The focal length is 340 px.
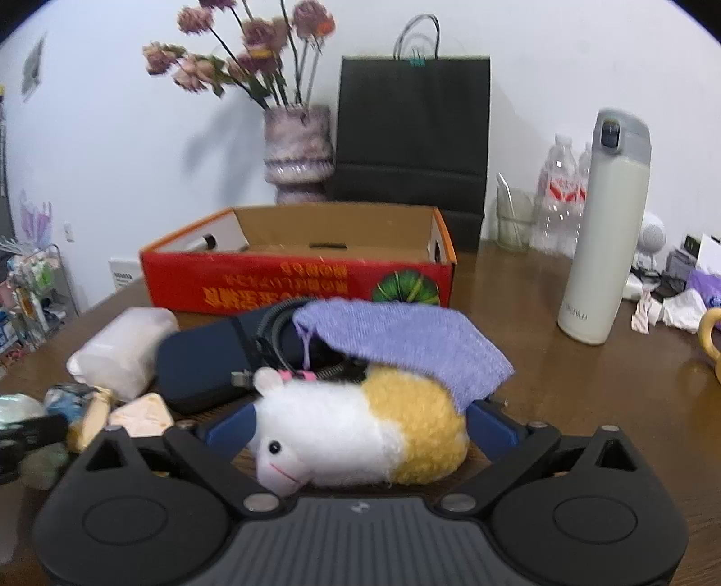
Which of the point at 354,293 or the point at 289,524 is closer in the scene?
the point at 289,524

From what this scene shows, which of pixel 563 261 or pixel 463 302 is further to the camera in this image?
pixel 563 261

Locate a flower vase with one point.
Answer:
(297, 149)

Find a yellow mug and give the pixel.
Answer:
(706, 333)

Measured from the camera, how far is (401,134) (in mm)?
464

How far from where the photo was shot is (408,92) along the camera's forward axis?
0.429 metres

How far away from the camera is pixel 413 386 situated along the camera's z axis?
0.156 meters

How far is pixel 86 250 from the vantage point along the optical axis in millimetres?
1040

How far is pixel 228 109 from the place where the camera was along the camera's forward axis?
615mm

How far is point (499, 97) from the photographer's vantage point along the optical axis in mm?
461

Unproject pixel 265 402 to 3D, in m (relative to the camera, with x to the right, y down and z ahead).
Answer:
(-0.048, 0.038, 0.158)

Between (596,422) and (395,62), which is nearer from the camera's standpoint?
(596,422)

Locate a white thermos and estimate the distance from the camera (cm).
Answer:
(604,230), 23.4 cm

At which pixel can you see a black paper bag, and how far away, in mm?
[412,126], 451 mm

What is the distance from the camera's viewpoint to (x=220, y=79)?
421mm

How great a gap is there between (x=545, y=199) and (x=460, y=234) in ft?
0.585

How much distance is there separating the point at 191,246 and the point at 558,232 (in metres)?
0.595

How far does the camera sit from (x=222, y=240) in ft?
1.513

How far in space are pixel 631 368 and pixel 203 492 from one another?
0.356 m

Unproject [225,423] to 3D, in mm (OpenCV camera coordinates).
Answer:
(-44, 32, 99)

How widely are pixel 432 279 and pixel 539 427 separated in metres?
0.209

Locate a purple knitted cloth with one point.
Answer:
[405, 342]
